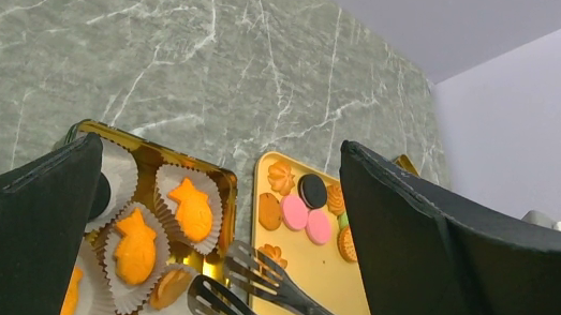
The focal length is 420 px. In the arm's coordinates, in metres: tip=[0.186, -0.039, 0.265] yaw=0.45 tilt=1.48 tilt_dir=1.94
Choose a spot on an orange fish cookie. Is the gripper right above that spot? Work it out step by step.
Orange fish cookie: at (195, 215)
Where the gripper would land: (6, 258)
Gap right in the picture ≈ 0.153 m
Gap up in the picture ≈ 0.060 m
Picture right, in the arm's axes = (cos(yaw), sin(yaw)) = (cos(0.45), sin(0.45)) = (0.900, 0.435)
Picture up, in the arm's axes = (-sin(yaw), cos(yaw)) = (-0.435, 0.900)
Move = gap right × picture right + gap up × picture up = 0.153 × (0.900, 0.435) + 0.060 × (-0.435, 0.900) = (0.112, 0.121) m
Goal = tip + move = (0.186, -0.039) + (0.112, 0.121) = (0.298, 0.082) m
Distance to move = √(0.112² + 0.121²) = 0.165 m
Lined up (within 0.02 m)? 0.165 ≥ 0.02, so no
